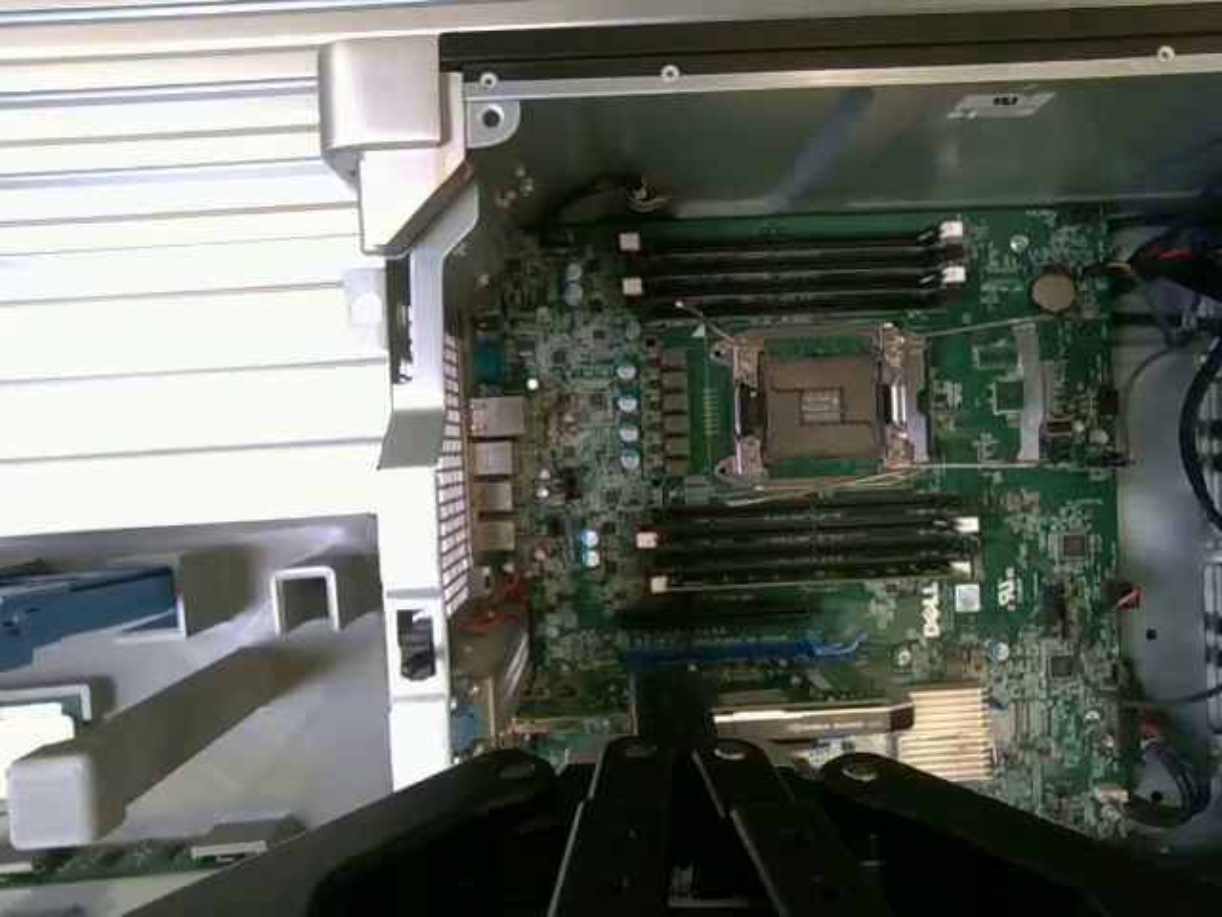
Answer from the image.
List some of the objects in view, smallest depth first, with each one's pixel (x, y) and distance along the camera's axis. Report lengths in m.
blue plastic latch: [39, 610], 0.259 m
black cable: [631, 186], 0.312 m
black cable: [1207, 373], 0.332 m
black memory slot: [877, 568], 0.349 m
black memory slot: [848, 554], 0.350 m
black memory slot: [883, 516], 0.350 m
black memory slot: [764, 245], 0.354 m
black cable: [1192, 791], 0.355 m
black memory slot: [879, 499], 0.355 m
beige finned heatsink: [949, 738], 0.355 m
black memory slot: [757, 279], 0.355 m
black memory slot: [718, 302], 0.356 m
green computer motherboard: [854, 476], 0.357 m
blue expansion slot: [636, 658], 0.359 m

